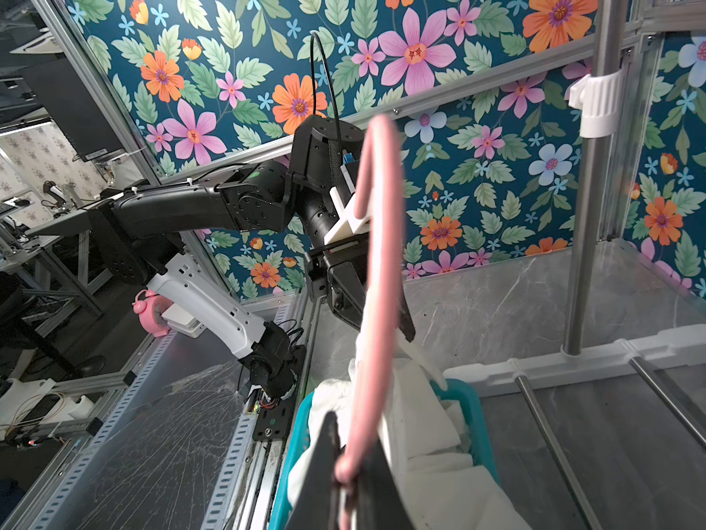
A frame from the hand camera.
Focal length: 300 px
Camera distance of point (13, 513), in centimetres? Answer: 58.3
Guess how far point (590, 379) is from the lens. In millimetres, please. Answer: 481
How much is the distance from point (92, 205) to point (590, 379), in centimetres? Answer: 79.0
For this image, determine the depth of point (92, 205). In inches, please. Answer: 16.3
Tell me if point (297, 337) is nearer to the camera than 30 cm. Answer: no
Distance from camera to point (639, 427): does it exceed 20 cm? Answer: yes
